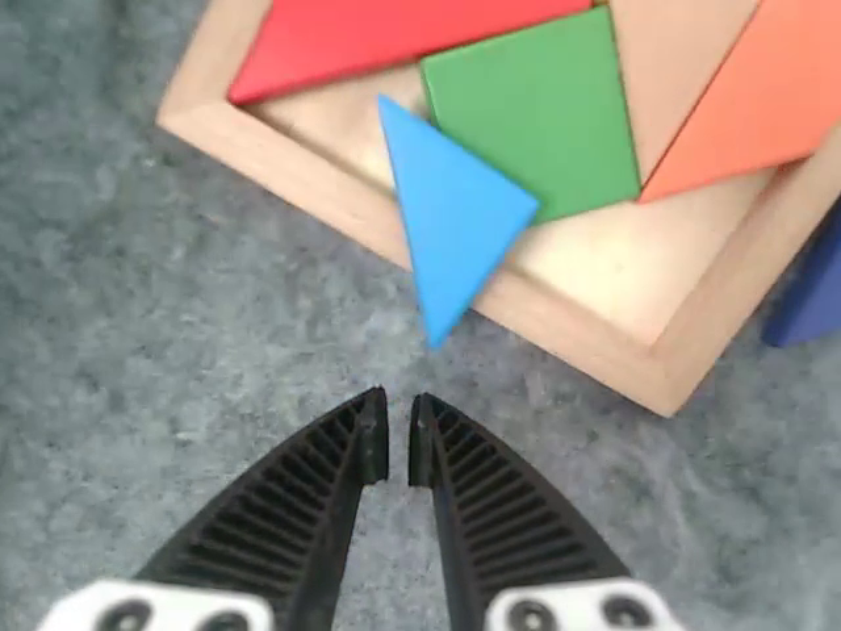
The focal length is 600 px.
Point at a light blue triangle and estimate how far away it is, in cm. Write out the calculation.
Location: (465, 213)
Opposite edges: (403, 223), (532, 196)
Apparent span = sqrt((532 - 403)^2 + (223 - 196)^2) = 132 px
Physical span ≈ 2.5 cm
Depth = focal length * physical span / apparent span = 600 * 2.5 / 132 = 11.4 cm
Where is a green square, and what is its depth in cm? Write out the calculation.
Location: (530, 99)
Opposite edges: (512, 33), (562, 215)
Apparent span = sqrt((562 - 512)^2 + (215 - 33)^2) = 189 px
Physical span ≈ 3.5 cm
Depth = focal length * physical span / apparent span = 600 * 3.5 / 189 = 11.1 cm
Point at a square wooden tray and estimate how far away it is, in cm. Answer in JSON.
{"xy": [635, 292], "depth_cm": 12.9}
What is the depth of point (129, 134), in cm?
12.2
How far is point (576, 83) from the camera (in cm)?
11.4
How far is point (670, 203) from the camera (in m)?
0.124
